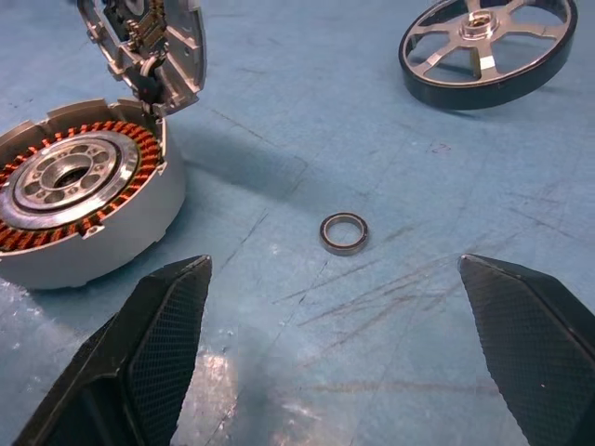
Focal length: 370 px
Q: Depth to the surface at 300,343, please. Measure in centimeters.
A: Around 13.1cm
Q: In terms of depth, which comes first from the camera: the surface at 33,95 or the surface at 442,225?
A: The surface at 442,225
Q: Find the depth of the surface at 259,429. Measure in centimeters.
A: Around 11.6cm
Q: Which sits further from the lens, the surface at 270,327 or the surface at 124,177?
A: The surface at 124,177
